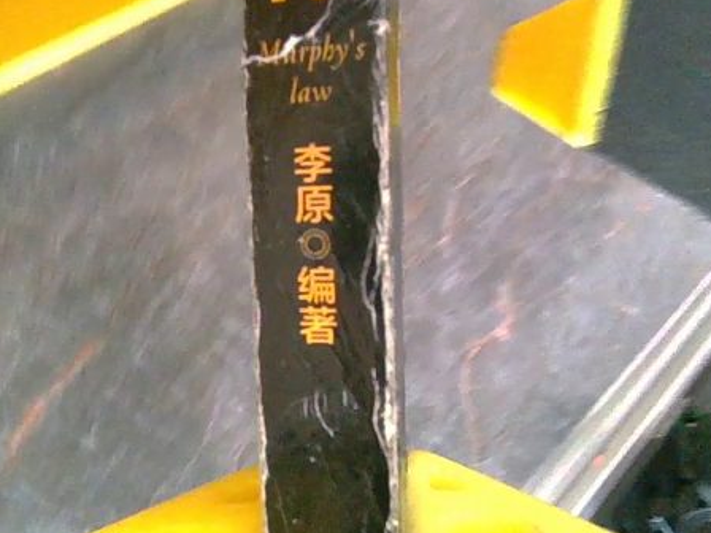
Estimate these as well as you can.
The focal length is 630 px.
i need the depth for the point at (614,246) I'd estimate 44.4cm.
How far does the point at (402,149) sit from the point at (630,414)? Roughly 23.0cm in a straight line.
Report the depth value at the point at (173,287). I'd say 29.2cm.
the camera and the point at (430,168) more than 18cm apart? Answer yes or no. Yes.
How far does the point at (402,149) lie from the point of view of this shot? 36.8cm or so.
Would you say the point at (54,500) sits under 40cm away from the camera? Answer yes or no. Yes.
